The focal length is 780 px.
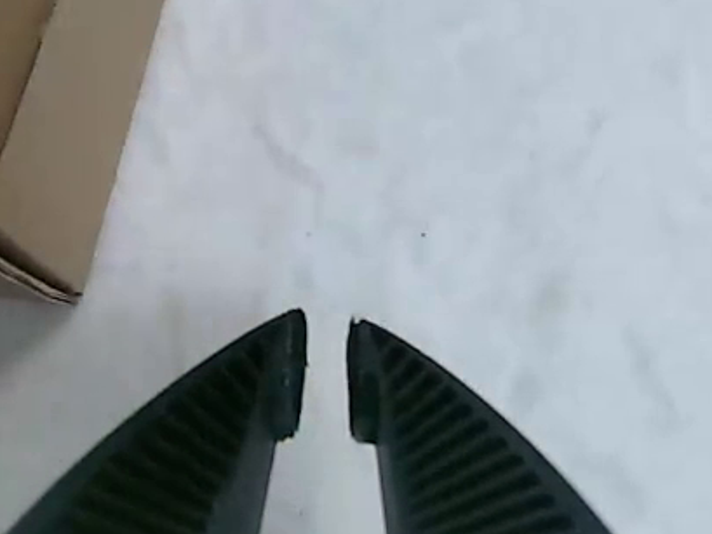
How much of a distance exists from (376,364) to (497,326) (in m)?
0.069

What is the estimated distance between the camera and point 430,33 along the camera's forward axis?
222 millimetres

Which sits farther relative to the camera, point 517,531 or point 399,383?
point 399,383

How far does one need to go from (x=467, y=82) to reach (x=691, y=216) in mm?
69

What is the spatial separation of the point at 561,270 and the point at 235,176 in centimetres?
8.7

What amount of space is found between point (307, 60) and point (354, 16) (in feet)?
0.065

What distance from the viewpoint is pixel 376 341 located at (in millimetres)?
132

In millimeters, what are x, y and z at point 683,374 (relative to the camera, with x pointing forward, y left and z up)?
(182, -76, -25)

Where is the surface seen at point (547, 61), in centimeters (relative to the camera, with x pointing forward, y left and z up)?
(21.6, -5.3, 5.7)

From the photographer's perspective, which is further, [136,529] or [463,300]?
[463,300]

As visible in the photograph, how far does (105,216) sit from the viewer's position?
204 mm

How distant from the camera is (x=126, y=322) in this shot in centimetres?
19.3

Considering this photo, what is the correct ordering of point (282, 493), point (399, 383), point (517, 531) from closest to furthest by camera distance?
point (517, 531)
point (399, 383)
point (282, 493)

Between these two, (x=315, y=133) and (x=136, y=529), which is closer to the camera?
(x=136, y=529)

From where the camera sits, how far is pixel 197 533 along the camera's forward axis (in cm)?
9.0

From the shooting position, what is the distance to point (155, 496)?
0.095m

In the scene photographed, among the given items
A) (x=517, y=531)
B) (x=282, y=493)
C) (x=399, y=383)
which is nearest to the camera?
(x=517, y=531)

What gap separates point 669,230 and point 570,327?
0.037 m

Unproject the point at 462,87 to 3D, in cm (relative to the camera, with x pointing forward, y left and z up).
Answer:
(21.4, -2.9, 4.9)

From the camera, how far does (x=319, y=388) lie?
0.185 meters

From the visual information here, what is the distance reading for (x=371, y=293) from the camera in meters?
0.193

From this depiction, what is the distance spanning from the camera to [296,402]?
0.129 m
